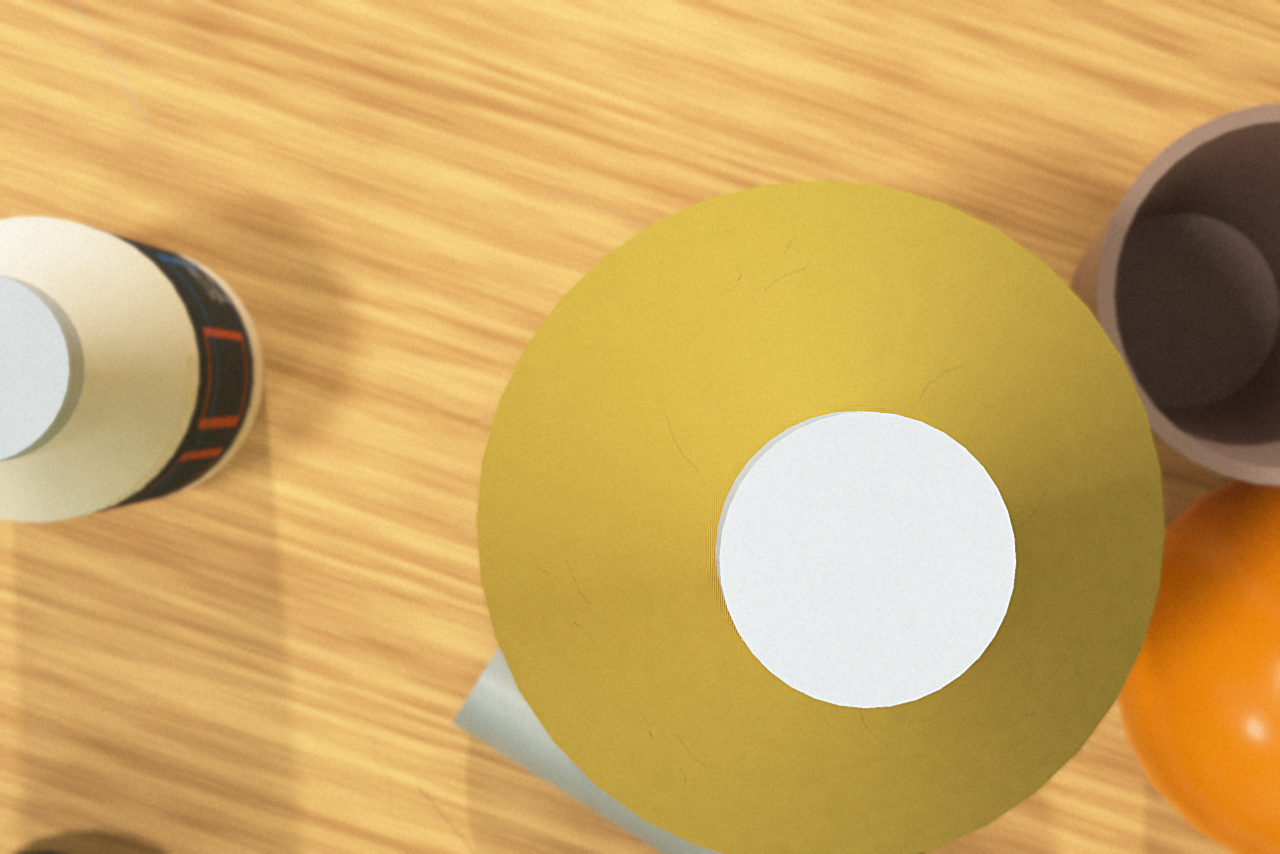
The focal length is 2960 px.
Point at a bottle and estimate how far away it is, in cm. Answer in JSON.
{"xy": [820, 522], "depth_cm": 29.9}
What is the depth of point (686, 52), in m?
0.609
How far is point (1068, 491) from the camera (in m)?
0.347
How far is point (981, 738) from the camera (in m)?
0.352
